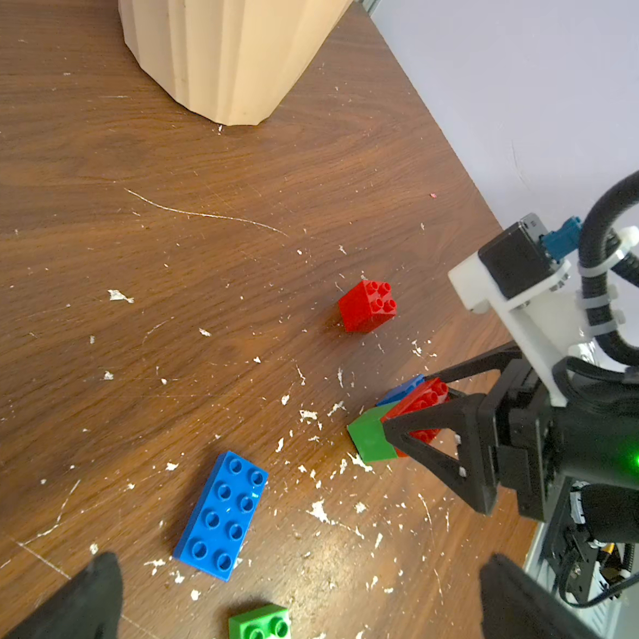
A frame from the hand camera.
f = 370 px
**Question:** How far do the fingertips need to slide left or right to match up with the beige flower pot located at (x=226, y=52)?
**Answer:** Left 5.5 centimeters.

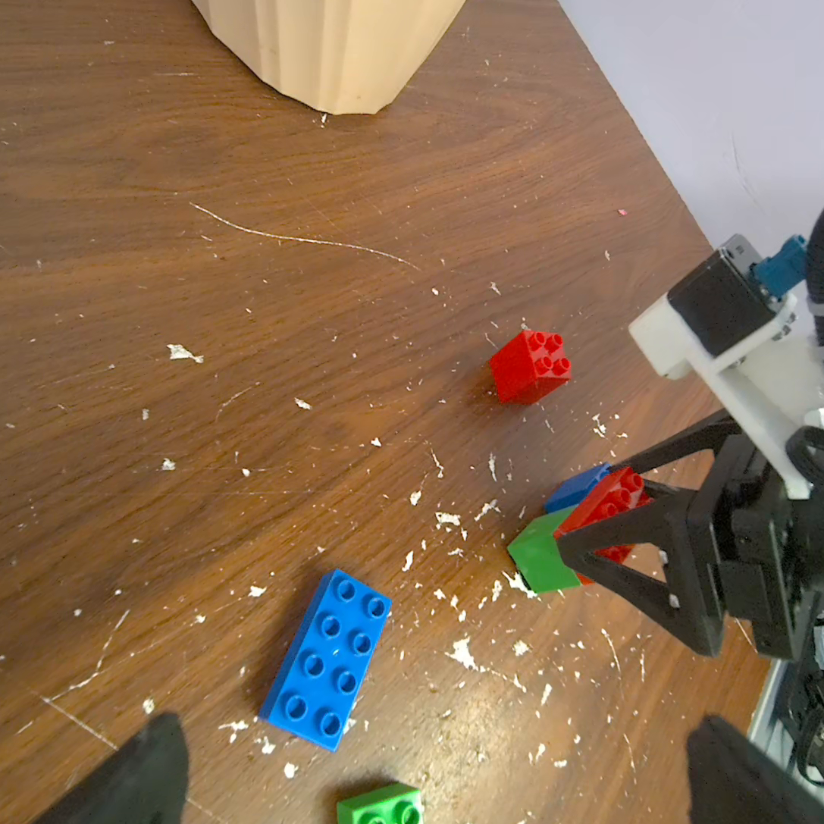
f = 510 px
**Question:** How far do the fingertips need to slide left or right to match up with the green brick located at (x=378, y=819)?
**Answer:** Left 2.2 centimeters.

